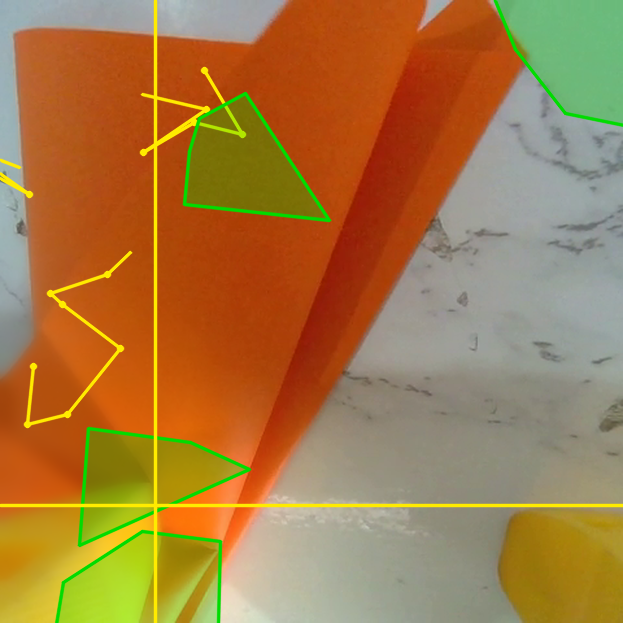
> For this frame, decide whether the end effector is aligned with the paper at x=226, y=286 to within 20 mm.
nope
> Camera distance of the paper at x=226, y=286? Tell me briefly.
The depth is 86 mm.
